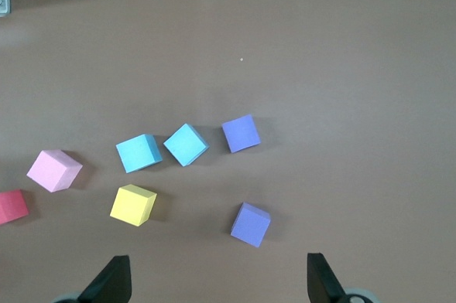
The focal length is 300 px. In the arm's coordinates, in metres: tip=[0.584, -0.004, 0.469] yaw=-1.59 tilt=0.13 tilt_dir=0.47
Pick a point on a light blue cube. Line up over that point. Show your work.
Light blue cube: at (186, 144)
Spot straight below the gripper: (245, 177)
Error right in the image: about -0.112 m
Error up in the image: about 0.071 m
Image right, in the arm's axes = (cos(yaw), sin(yaw)) = (cos(-1.59), sin(-1.59)) = (-0.019, -1.000)
Image up, in the arm's axes = (-sin(yaw), cos(yaw)) = (1.000, -0.019)
Move = error right * image right + error up * image up = -0.112 * (-0.019, -1.000) + 0.071 * (1.000, -0.019) = (0.073, 0.111) m
Goal = tip + move = (0.584, -0.004) + (0.073, 0.111) = (0.657, 0.107) m
Distance to move = sqrt(0.073^2 + 0.111^2) = 0.133 m
Already lined up (within 0.02 m)? 0.133 >= 0.02, so no
